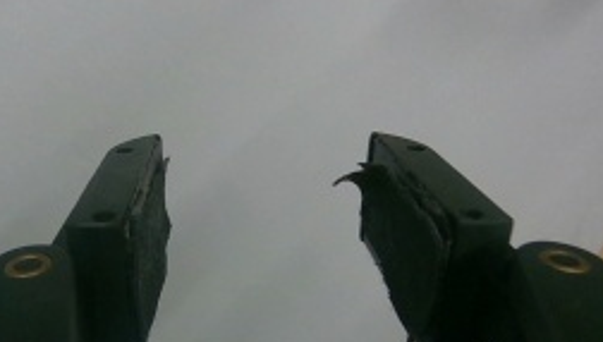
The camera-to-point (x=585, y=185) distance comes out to two hundred twenty-four millimetres.
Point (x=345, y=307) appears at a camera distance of one hundred seventy-eight millimetres.
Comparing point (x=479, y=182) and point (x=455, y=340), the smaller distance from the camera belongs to point (x=455, y=340).
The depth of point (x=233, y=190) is one hundred eighty-one millimetres.
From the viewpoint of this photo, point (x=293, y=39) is two hundred ten millimetres away.
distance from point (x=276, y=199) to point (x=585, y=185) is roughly one hundred twenty-eight millimetres
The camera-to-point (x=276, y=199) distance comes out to one hundred eighty-five millimetres.
